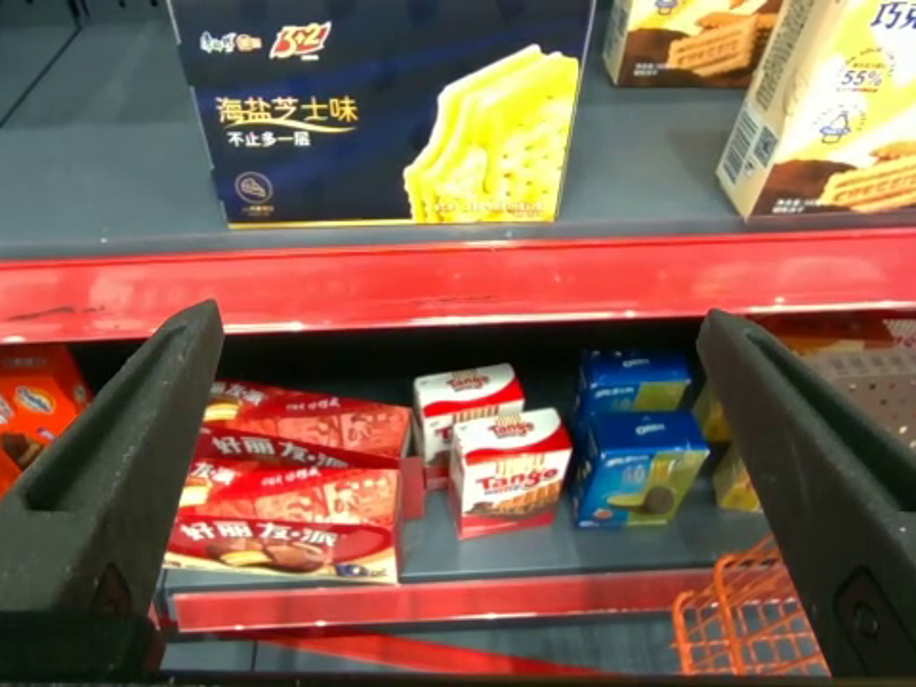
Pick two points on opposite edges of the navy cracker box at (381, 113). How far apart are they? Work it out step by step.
Physical size ≈ 16.5 cm
Opposite edges: (199, 113), (573, 113)
Size in the image = 573 - 199 = 374 px
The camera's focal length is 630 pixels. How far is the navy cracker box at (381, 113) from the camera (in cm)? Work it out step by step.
Depth = focal length * physical size / size in the image = 630 * 16.5 / 374 = 27.8 cm
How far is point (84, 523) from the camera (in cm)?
7.2
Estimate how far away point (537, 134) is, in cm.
29.0
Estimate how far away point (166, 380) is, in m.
0.10
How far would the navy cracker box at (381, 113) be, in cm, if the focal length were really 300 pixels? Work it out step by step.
Depth = focal length * physical size / size in the image = 300 * 16.5 / 374 = 13.2 cm
